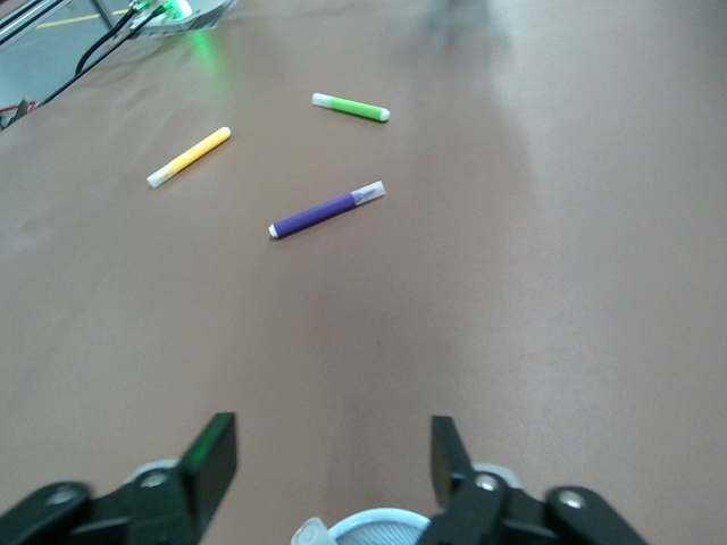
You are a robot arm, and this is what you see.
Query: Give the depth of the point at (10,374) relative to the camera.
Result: 42.9cm
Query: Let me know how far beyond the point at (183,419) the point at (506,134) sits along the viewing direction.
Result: 14.7cm
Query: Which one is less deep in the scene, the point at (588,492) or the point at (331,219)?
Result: the point at (588,492)
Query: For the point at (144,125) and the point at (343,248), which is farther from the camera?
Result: the point at (144,125)
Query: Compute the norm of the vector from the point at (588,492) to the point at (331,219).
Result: 39.9cm
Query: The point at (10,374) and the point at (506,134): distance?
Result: 58.0cm
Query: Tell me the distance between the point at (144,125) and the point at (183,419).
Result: 53.9cm
